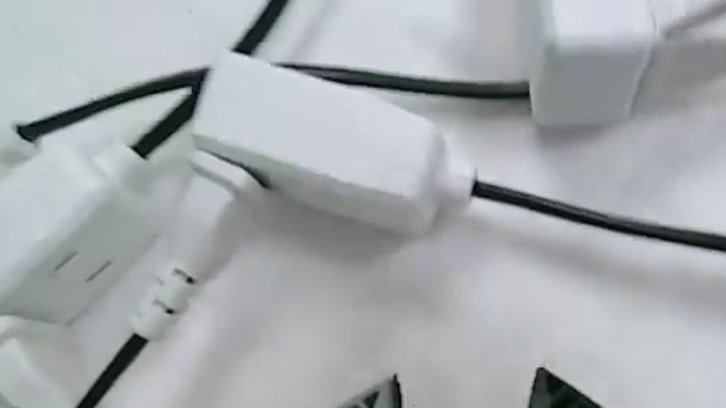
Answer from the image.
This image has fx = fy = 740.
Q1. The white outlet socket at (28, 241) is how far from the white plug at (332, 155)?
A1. ~6.2 cm.

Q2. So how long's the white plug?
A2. ~5.2 cm.

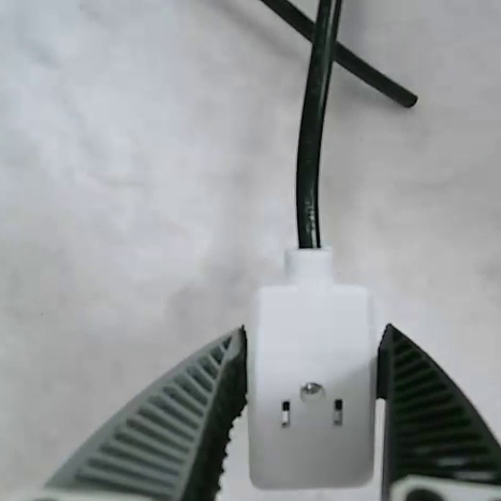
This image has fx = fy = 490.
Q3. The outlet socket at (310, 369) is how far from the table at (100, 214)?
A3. ~7.9 cm.

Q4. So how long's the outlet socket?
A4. ~5.5 cm.

